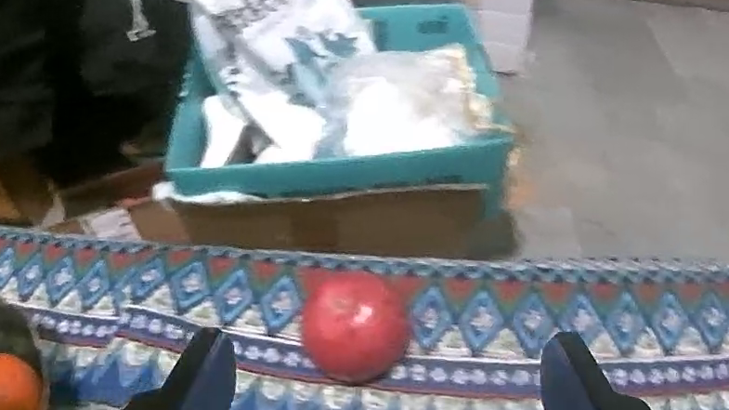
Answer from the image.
Q: From the camera's view, which way should the small orange @ (4, 390) not be slid if it is meant to get closer to the red apple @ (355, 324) sideways: left or right?
A: left
Q: If a robot asked for the item further right, in the camera's view, chose wrongly, which did it take, the red apple or the small orange @ (4, 390)?
A: the small orange
